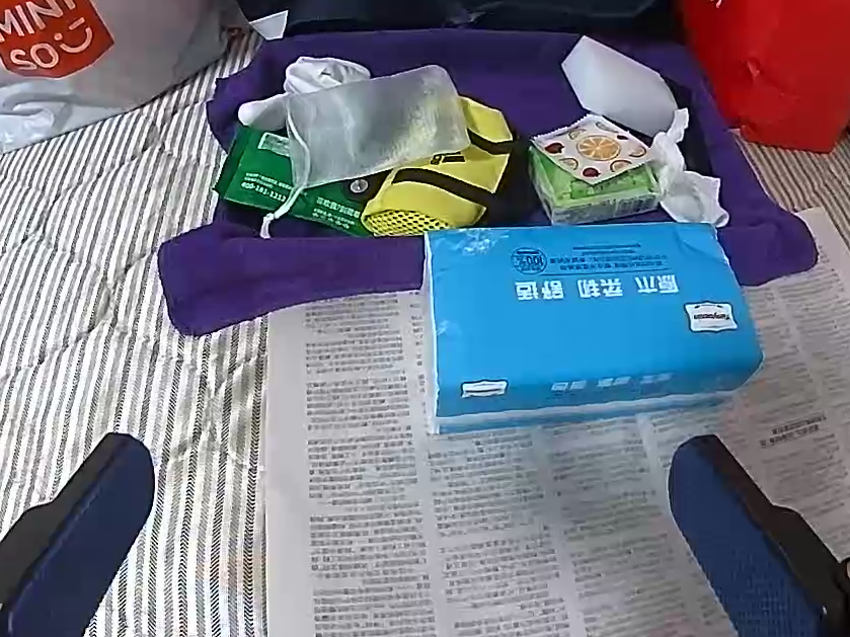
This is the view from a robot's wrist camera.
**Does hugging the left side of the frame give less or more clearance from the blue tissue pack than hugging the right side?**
more

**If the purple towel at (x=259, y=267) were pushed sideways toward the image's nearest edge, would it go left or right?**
left

